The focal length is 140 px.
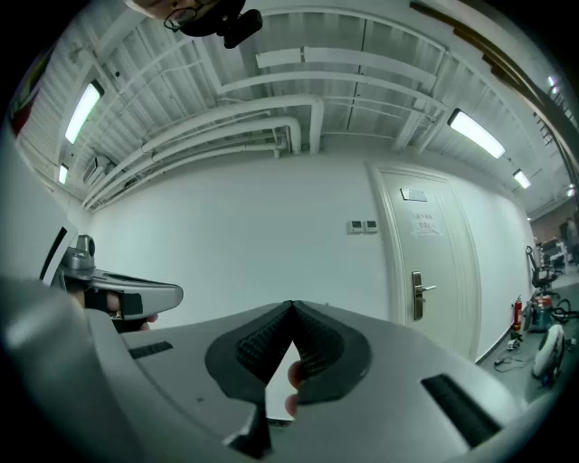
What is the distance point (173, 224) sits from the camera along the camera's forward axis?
3.429ft

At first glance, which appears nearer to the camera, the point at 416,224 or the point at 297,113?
the point at 416,224

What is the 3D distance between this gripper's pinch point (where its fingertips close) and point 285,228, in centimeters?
86.8

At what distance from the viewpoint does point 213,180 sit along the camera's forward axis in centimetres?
117.3

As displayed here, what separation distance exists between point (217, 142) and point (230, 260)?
1240mm

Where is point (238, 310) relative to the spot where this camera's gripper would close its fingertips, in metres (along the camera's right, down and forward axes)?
(-0.341, 0.472, 0.697)

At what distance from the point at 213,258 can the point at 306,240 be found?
69.8 centimetres

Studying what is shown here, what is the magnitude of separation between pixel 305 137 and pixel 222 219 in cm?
108.9

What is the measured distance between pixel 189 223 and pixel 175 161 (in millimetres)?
876

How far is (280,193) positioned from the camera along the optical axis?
1073mm

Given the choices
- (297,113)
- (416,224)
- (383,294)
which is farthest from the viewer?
(297,113)

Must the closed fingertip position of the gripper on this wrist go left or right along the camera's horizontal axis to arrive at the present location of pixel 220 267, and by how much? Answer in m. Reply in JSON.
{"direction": "left", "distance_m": 0.501}

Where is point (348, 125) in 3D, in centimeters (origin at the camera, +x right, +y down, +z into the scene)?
(64.1, -118.2, 122.5)

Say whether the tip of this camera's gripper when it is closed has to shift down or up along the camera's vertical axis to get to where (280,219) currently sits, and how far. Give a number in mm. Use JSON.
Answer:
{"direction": "up", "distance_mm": 145}

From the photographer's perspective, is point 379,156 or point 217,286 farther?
point 379,156

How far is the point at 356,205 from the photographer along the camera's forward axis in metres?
1.00

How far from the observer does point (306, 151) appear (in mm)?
1227

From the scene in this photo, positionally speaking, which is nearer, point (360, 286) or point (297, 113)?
point (360, 286)

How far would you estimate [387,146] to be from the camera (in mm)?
1239

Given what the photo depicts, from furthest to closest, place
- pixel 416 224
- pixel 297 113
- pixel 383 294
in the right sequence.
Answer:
pixel 297 113, pixel 416 224, pixel 383 294

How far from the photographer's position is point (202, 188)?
1.15 m

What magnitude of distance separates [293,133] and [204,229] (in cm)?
108.8

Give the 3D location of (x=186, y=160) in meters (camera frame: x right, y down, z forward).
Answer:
(-1.087, -0.746, 1.132)

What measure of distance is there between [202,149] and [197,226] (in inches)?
34.04

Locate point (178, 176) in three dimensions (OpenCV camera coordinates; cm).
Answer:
(-128.2, -63.0, 124.6)

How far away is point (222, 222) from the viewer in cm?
101.7

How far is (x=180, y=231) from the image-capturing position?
1020mm
